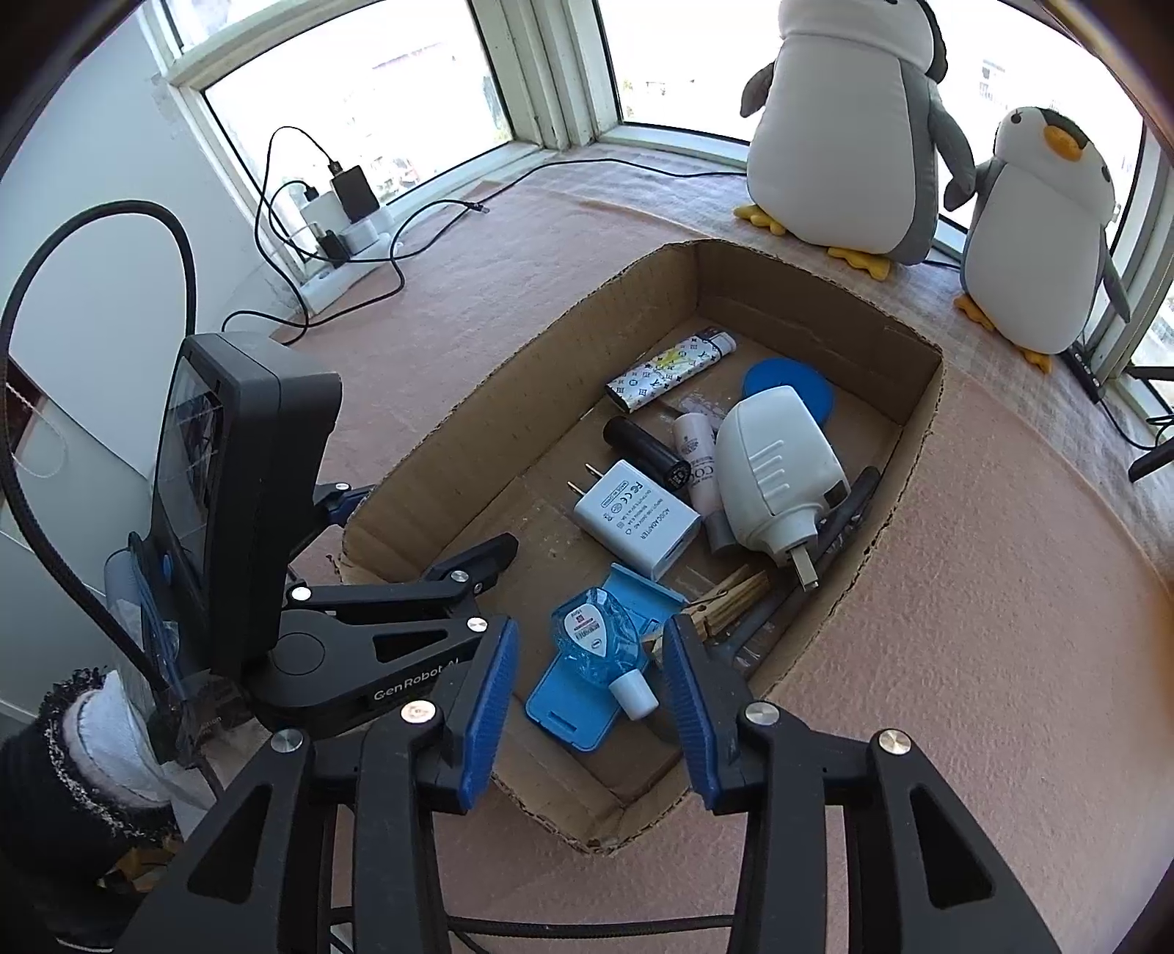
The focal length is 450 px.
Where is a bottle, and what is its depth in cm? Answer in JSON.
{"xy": [593, 630], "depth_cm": 17.0}
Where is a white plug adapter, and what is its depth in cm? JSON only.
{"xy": [780, 472], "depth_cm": 15.6}
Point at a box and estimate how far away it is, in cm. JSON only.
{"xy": [495, 468], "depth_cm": 22.8}
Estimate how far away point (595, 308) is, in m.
0.218
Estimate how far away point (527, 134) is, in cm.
49.1
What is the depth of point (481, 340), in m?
0.309
